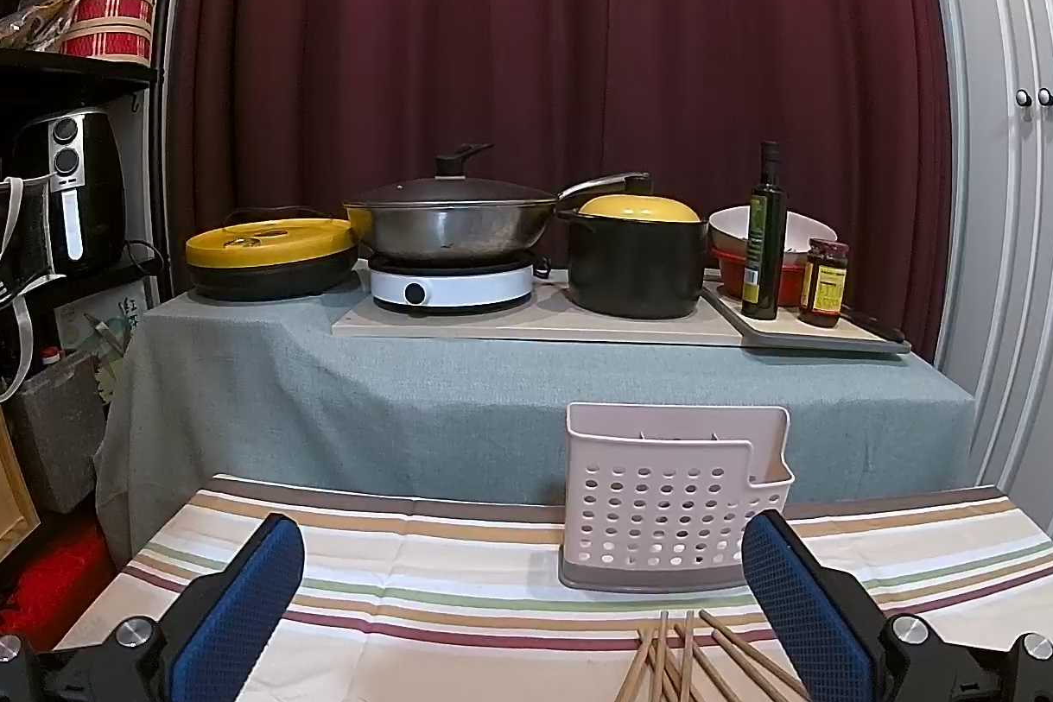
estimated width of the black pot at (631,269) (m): 0.14
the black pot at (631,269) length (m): 0.21
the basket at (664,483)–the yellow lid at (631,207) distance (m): 0.47
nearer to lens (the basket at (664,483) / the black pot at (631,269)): basket
